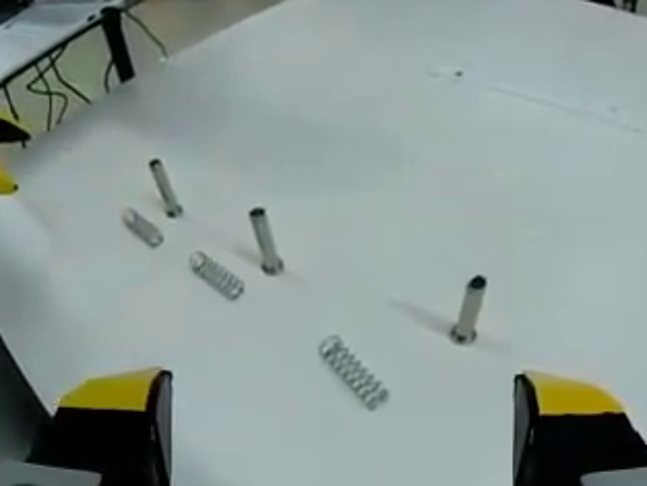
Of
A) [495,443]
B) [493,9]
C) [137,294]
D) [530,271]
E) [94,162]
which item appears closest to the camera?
[495,443]

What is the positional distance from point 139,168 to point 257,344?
27.8 centimetres

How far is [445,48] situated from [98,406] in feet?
2.190

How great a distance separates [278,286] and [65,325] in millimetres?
183

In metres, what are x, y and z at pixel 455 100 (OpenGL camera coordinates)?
(0.160, 0.170, -0.490)

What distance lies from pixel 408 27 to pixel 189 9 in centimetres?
394.1

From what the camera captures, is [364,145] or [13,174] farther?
[13,174]

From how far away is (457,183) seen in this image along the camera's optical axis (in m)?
0.386

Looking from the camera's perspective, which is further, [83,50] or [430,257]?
[83,50]

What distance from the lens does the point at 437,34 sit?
0.654 meters

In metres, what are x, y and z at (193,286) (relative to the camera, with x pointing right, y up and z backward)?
(-0.102, -0.036, -0.334)

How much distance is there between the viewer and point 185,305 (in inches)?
12.63

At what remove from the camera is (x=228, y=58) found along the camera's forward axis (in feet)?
2.165

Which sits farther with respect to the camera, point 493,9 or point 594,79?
point 493,9

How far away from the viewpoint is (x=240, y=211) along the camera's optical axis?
1.276 feet

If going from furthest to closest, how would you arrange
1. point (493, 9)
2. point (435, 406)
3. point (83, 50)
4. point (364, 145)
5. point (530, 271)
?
1. point (83, 50)
2. point (493, 9)
3. point (364, 145)
4. point (530, 271)
5. point (435, 406)

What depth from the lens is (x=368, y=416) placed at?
0.248 m

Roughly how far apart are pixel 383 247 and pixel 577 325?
16.1 cm

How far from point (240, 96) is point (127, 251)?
0.285 meters

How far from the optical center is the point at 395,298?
1.006 ft

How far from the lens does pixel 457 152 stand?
1.372 ft

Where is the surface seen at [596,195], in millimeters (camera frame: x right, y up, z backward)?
(255, 38, -352)

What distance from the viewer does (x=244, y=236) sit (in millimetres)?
367
